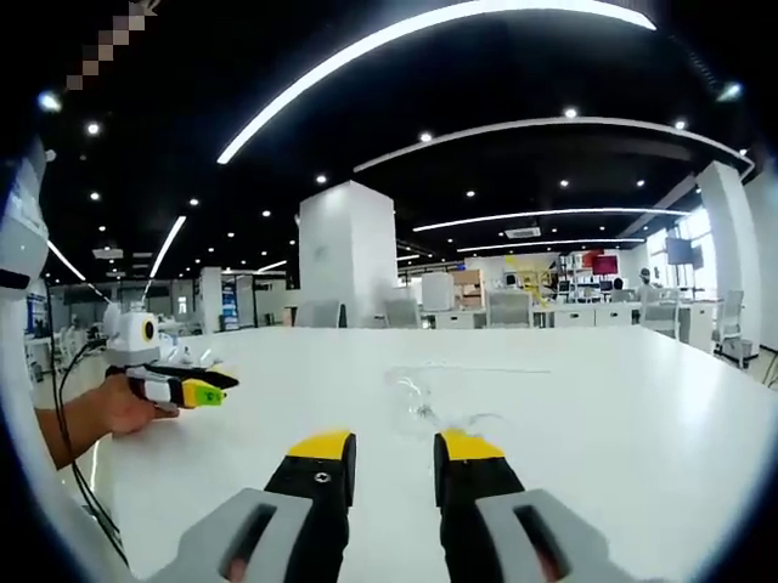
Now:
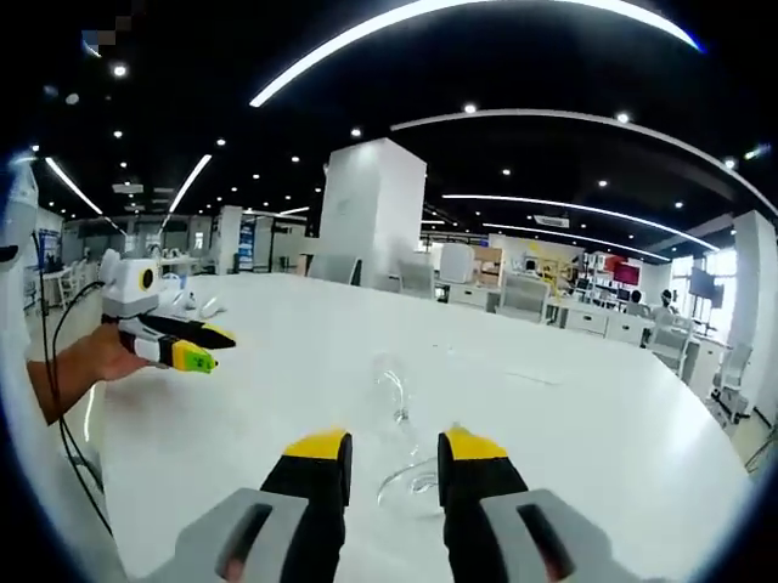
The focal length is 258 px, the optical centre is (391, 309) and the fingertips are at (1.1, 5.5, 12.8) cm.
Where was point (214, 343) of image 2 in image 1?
[219, 382]
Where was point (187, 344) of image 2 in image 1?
[196, 381]
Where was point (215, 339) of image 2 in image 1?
[220, 379]
